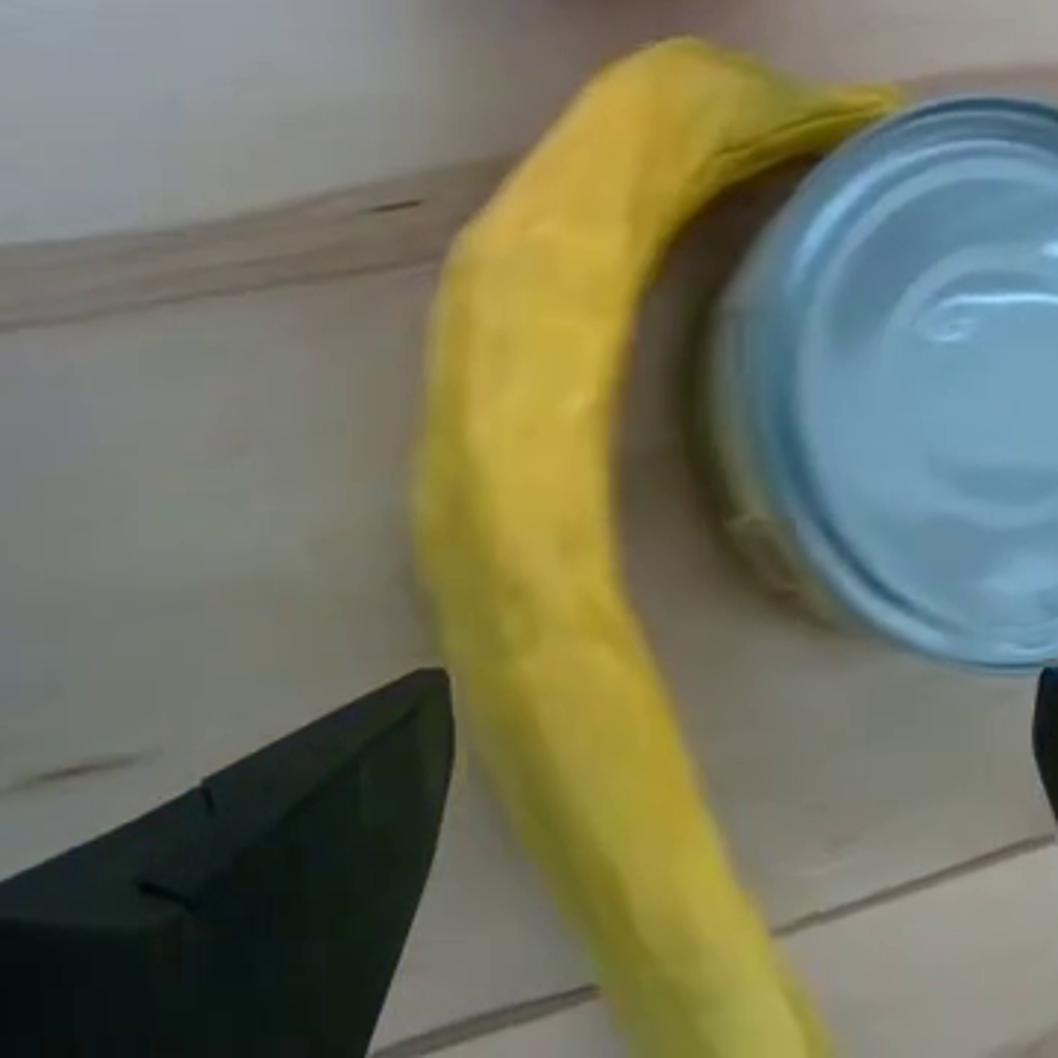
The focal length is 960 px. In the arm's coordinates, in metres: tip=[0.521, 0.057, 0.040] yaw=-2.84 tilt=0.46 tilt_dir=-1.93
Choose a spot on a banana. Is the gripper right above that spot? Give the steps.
Banana: at (553, 615)
Going straight down, the gripper lands at: (640, 654)
Offset right in the image: about -0.020 m
Offset up in the image: about 0.008 m
Image right, in the arm's axes = (cos(yaw), sin(yaw)) = (cos(-2.84), sin(-2.84)) = (-0.955, -0.297)
Image up, in the arm's axes = (-sin(yaw), cos(yaw)) = (0.297, -0.955)
Move = offset right * image right + offset up * image up = -0.020 * (-0.955, -0.297) + 0.008 * (0.297, -0.955) = (0.021, -0.002) m
Target = tip + move = (0.521, 0.057) + (0.021, -0.002) = (0.542, 0.055) m
Distance to move = sqrt(0.021^2 + (-0.002)^2) = 0.021 m
Lined up (within 0.02 m)? 0.021 >= 0.02, so no
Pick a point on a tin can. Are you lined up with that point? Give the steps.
Tin can: at (980, 371)
Going straight down, the gripper lands at: (640, 654)
Offset right in the image: about 0.046 m
Offset up in the image: about 0.043 m
Image right, in the arm's axes = (cos(yaw), sin(yaw)) = (cos(-2.84), sin(-2.84)) = (-0.955, -0.297)
Image up, in the arm's axes = (-sin(yaw), cos(yaw)) = (0.297, -0.955)
Move = offset right * image right + offset up * image up = 0.046 * (-0.955, -0.297) + 0.043 * (0.297, -0.955) = (-0.031, -0.055) m
Target = tip + move = (0.521, 0.057) + (-0.031, -0.055) = (0.490, 0.002) m
Distance to move = sqrt((-0.031)^2 + (-0.055)^2) = 0.063 m
Lined up (within 0.02 m)? 0.063 >= 0.02, so no
